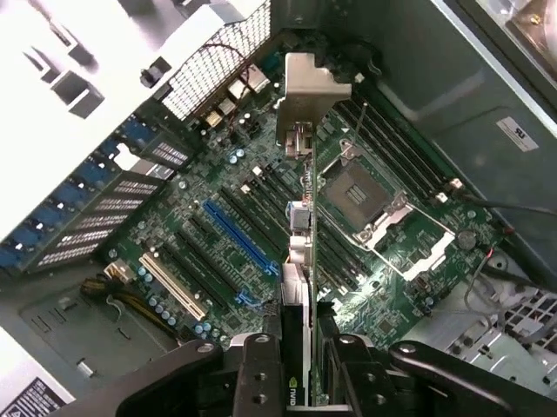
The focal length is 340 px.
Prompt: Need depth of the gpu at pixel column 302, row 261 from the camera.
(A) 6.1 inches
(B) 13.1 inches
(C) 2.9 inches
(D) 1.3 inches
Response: A

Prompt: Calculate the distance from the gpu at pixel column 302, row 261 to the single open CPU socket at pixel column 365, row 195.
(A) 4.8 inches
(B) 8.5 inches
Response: B

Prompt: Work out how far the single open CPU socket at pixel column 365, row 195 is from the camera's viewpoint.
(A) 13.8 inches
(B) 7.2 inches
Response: A

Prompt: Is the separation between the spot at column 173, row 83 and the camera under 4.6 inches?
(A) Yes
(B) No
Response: B

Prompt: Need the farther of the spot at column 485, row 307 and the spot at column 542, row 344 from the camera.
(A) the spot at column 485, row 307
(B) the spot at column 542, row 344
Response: A

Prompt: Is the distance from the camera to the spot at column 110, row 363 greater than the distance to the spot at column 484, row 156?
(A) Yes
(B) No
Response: B

